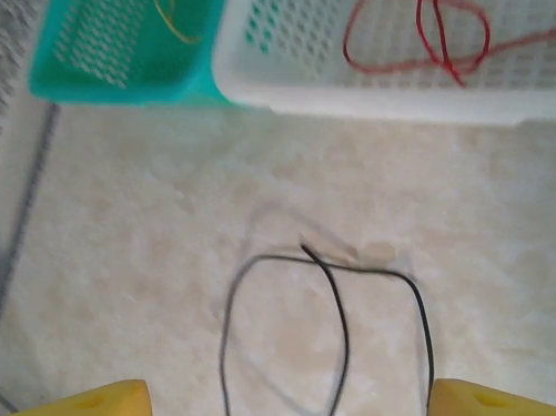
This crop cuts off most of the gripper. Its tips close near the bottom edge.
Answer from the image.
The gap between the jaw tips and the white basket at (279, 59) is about 29 cm.
